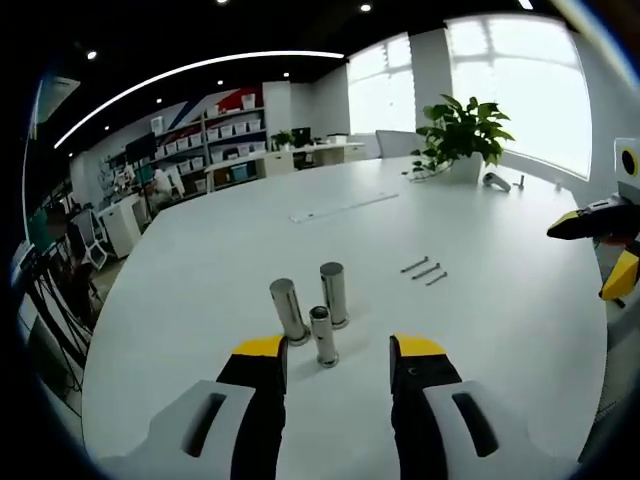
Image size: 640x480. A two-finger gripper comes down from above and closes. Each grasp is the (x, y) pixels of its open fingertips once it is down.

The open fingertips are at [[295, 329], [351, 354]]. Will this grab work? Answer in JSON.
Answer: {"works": true}

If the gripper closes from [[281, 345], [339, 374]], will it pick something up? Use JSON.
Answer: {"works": false, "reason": "slips"}

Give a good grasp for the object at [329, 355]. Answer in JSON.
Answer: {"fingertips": [[300, 342], [347, 335]]}

